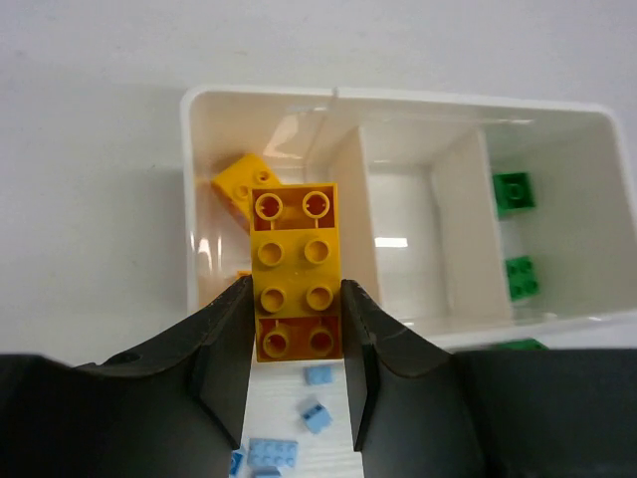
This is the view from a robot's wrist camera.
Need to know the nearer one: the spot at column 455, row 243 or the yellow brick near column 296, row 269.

the yellow brick near column 296, row 269

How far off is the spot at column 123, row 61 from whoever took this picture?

around 11 in

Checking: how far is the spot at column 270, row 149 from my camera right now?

around 10 in

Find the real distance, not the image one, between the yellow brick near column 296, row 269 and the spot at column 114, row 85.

around 9 in

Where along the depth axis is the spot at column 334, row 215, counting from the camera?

around 6 in

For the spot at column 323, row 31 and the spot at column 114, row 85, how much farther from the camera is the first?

around 2 in

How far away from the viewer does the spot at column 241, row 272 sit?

around 10 in

